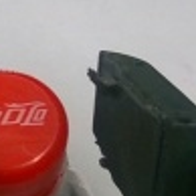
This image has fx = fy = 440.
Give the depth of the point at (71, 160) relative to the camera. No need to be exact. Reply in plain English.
I'd estimate 30 cm.
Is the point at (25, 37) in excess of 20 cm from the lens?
Yes
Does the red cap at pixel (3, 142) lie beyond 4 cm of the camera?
Yes
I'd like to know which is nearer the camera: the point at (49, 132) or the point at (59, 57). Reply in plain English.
Pretty sure it's the point at (49, 132).
